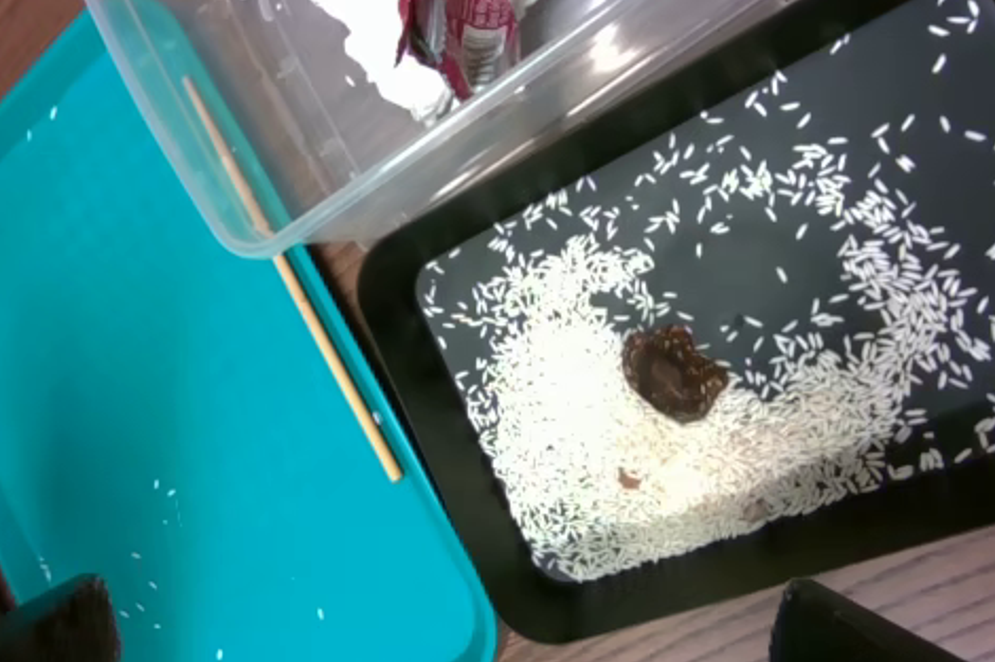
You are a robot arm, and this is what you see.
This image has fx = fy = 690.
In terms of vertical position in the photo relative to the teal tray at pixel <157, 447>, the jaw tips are further down.
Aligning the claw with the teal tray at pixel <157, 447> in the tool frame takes 6.6 in to the left and 5.5 in down.
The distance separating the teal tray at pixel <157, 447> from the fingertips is 13.6 in.
